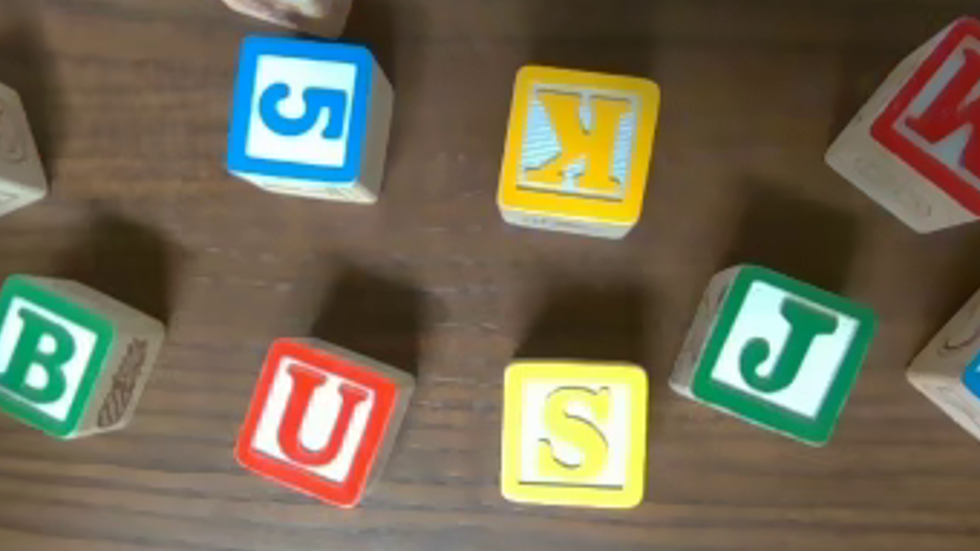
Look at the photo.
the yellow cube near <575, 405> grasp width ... 2.9 cm
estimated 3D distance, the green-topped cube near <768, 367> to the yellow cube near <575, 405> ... 4.0 cm
